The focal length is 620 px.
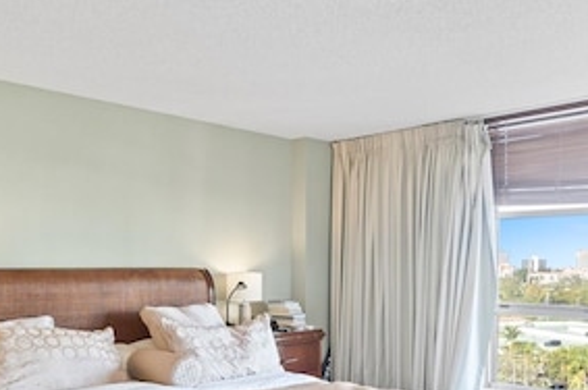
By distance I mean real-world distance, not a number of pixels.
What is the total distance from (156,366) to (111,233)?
1.21 meters

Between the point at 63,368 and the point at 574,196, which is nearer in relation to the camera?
the point at 63,368

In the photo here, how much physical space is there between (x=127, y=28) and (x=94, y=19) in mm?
163

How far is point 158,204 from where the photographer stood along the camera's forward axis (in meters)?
4.39

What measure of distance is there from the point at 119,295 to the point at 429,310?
7.62 ft

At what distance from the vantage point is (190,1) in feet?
8.62

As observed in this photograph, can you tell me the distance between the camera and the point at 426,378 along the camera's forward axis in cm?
466

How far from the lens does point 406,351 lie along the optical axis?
4819mm

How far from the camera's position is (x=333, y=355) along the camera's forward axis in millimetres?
5241

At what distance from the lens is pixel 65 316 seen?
3.59 meters

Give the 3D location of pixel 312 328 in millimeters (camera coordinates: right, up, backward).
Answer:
(135, -1061, -4779)

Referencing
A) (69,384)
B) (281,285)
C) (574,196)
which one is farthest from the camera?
(281,285)

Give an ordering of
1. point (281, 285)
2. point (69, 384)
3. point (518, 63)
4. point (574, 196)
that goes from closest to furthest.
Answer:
point (69, 384) < point (518, 63) < point (574, 196) < point (281, 285)

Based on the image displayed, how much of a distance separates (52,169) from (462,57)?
8.10 feet

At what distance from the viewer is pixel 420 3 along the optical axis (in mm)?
2729

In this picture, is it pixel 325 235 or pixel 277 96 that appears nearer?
pixel 277 96

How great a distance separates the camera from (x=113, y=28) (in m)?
2.88

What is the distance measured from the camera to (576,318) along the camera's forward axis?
4457 mm

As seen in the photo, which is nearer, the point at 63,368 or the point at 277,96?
the point at 63,368

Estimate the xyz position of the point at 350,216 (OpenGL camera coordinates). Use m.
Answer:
(0.45, -0.21, -5.31)

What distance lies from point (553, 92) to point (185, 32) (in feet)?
7.81

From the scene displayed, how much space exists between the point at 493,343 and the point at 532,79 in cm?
201

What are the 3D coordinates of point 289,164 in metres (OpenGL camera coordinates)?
(-0.06, 0.24, -5.42)
